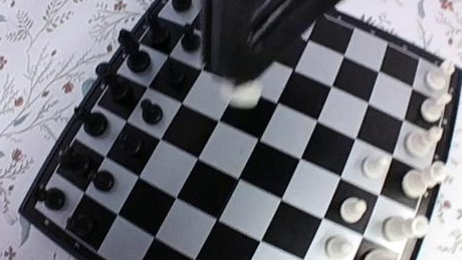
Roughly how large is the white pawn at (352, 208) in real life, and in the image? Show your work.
Real size ≈ 1.8 cm
Opposite edges: (346, 222), (358, 198)
Size in the image = √((358 - 346)² + (222 - 198)²) = 27 px
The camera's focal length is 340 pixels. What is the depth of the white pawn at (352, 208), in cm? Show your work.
Distance = focal length · real size / size in the image = 340 · 1.8 / 27 = 22.7 cm
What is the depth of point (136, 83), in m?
0.264
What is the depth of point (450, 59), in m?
0.279
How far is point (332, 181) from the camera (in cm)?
22.8
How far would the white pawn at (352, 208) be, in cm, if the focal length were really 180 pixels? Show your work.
Distance = focal length · real size / size in the image = 180 · 1.8 / 27 = 12.0 cm
